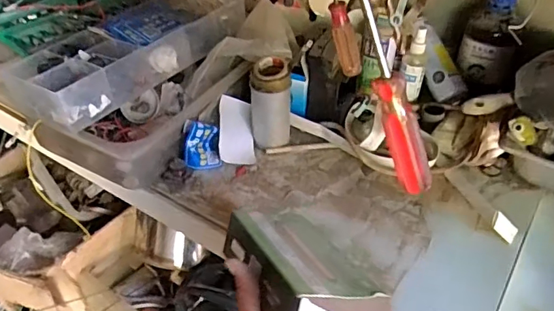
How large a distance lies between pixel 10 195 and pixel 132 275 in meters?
0.278

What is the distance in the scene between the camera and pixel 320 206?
2.094ft

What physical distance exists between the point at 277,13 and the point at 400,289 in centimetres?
38.7

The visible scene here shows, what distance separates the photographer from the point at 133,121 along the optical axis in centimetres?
65.5

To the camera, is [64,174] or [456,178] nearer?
[456,178]

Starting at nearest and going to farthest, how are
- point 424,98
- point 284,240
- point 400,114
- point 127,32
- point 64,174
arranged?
point 400,114
point 284,240
point 127,32
point 424,98
point 64,174

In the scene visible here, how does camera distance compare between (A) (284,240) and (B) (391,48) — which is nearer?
(A) (284,240)

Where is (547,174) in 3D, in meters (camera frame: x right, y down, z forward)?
(0.348, 0.025, 0.636)

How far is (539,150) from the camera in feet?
2.099

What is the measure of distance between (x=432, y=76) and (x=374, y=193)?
0.237m

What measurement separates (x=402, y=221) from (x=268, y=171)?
193 mm

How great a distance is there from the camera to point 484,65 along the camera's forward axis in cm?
76.6

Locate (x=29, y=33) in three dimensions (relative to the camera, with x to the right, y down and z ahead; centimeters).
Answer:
(-38.3, -18.8, 76.3)

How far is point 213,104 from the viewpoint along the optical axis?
0.700m

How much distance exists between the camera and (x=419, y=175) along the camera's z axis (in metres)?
0.342

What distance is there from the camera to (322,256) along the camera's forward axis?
0.453 metres

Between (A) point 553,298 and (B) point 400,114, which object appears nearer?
(B) point 400,114

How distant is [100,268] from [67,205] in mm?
150

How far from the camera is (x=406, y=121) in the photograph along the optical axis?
327mm

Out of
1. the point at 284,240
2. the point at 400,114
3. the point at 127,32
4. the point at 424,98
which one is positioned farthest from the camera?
the point at 424,98

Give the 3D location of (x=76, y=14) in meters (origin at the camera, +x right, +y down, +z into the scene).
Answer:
(-0.315, -0.221, 0.776)

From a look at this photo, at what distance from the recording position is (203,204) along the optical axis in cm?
64.9

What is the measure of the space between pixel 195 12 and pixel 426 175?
0.461 metres
